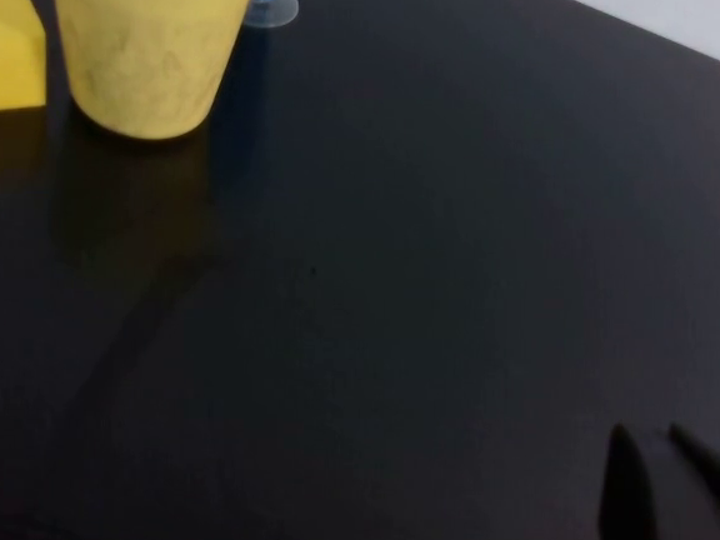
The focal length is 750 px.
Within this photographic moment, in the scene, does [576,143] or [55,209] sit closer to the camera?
[55,209]

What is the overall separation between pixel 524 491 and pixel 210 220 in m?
0.165

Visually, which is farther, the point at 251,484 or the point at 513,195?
the point at 513,195

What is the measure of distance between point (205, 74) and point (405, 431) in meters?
0.170

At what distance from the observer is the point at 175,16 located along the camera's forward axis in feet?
0.936

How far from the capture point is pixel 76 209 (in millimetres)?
298

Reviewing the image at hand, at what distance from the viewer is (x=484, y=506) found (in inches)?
10.82

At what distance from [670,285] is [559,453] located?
138 mm

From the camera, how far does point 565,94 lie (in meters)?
0.481

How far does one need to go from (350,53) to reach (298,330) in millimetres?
202

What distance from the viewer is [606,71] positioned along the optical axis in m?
0.515

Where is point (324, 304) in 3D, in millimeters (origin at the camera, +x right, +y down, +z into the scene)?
(-15, 14, 308)

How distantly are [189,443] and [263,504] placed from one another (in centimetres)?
3.2

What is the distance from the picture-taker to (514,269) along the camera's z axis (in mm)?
360

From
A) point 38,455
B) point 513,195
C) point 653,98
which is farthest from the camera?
point 653,98

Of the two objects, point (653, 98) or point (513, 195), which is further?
point (653, 98)

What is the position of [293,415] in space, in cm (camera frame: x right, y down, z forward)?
(-2.4, 5.2, 27.1)

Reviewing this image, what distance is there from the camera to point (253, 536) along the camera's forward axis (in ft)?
0.785

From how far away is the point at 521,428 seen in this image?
11.91 inches

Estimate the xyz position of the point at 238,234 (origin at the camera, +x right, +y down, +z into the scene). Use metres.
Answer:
(-0.051, -0.015, 0.317)

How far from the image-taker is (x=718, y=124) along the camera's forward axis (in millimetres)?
521

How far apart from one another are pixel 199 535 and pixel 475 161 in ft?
0.815

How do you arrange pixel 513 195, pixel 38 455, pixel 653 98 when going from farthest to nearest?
pixel 653 98
pixel 513 195
pixel 38 455
